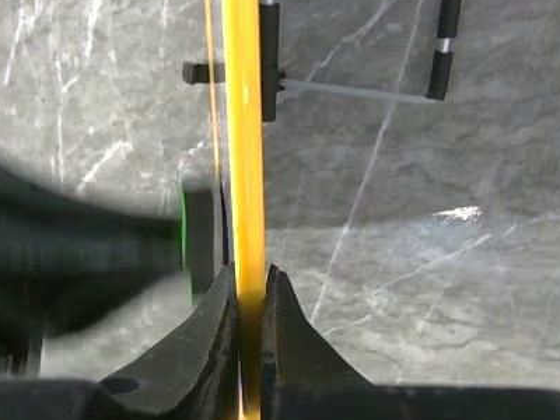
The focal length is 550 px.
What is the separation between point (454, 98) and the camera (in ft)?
1.026

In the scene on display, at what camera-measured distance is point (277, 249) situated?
41.6cm

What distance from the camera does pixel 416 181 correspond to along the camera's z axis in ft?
1.119

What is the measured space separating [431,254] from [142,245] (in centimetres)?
19.4

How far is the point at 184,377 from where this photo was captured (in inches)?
3.02

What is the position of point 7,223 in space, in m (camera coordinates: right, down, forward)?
(-0.102, 0.005, 0.205)

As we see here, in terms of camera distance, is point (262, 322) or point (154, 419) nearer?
point (154, 419)

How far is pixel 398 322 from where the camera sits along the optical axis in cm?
38.0

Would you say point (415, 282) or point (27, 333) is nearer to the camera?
point (27, 333)

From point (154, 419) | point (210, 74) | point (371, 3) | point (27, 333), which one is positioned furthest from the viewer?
point (210, 74)

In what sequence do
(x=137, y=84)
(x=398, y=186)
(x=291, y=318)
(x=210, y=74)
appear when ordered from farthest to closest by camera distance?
1. (x=137, y=84)
2. (x=210, y=74)
3. (x=398, y=186)
4. (x=291, y=318)

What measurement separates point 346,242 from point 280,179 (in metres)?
0.065

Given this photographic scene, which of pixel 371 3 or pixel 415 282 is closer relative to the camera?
pixel 371 3

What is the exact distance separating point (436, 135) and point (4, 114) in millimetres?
431

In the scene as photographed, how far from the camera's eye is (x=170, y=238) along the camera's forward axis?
0.242 meters

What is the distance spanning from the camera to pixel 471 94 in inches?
12.11

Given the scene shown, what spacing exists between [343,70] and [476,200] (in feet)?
0.371

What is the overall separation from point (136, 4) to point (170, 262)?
0.250 metres

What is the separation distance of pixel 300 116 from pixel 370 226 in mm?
87

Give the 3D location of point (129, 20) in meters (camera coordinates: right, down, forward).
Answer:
(-0.116, -0.146, 0.421)

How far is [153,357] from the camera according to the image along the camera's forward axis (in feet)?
0.282

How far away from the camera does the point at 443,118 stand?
1.049ft

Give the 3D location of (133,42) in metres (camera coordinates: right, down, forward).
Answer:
(-0.114, -0.130, 0.425)
